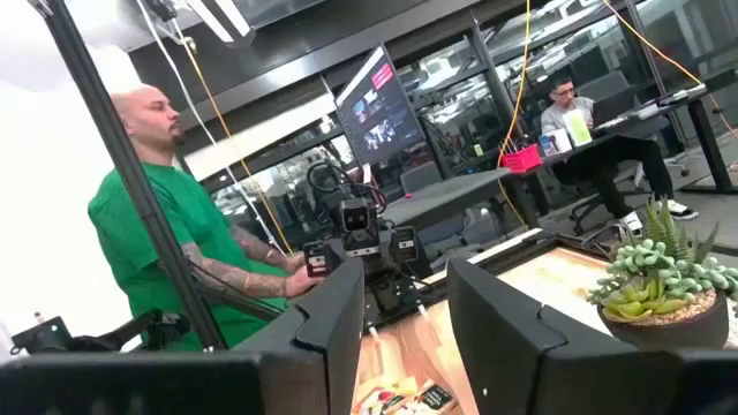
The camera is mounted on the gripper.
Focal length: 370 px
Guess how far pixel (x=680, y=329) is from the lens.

0.32 m.

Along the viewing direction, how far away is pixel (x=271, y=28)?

3.56 m.

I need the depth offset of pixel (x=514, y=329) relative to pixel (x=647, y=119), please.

-2.17 m.

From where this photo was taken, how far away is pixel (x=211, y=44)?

3.56 m.

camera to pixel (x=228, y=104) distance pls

3.60 m.

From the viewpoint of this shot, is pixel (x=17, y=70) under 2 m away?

No.

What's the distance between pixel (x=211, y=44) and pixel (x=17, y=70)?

1.47 m.

